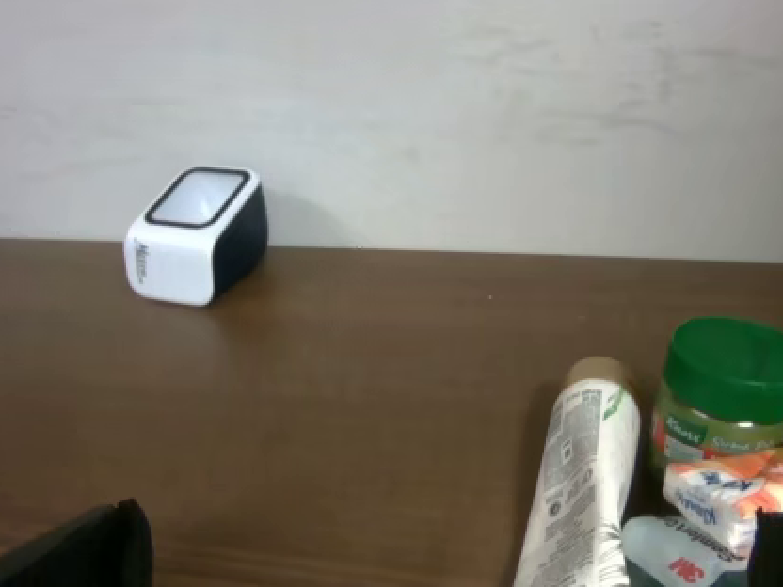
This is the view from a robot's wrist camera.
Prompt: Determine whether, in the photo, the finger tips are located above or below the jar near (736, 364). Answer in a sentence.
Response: The finger tips appear below the jar near (736, 364) in the photo.

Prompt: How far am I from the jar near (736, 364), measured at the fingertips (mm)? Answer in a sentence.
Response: From the fingertips, the distance to the jar near (736, 364) comes to 248 millimeters.

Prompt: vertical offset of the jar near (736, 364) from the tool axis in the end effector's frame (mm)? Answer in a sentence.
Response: In the gripper's own frame, the vertical correction needed to align with the jar near (736, 364) is 70 millimeters down.

